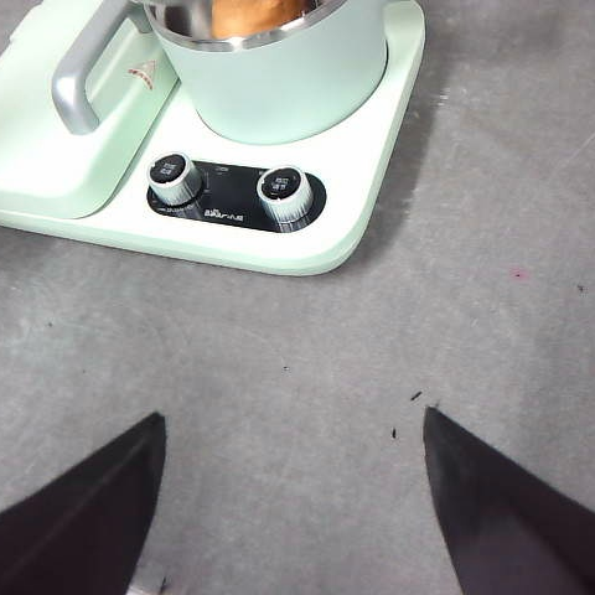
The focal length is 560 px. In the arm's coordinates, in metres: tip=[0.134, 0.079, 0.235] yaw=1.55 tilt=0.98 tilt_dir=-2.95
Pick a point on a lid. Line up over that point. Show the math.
Lid: pixel (42, 141)
Spot straight below the gripper: (414, 568)
Offset right in the image ≈ -0.225 m
Offset up in the image ≈ 0.275 m
Image right, in the arm's axes = (cos(yaw), sin(yaw)) = (cos(1.55), sin(1.55)) = (0.021, 1.000)
Image up, in the arm's axes = (-sin(yaw), cos(yaw)) = (-1.000, 0.021)
Move = offset right × image right + offset up × image up = -0.225 × (0.021, 1.000) + 0.275 × (-1.000, 0.021) = (-0.280, -0.219) m
Target = tip + move = (0.134, 0.079) + (-0.280, -0.219) = (-0.146, -0.140) m
Distance to move = √((-0.280)² + (-0.219)²) = 0.355 m
Lined up to begin with (within 0.02 m)? 0.355 ≥ 0.02, so no
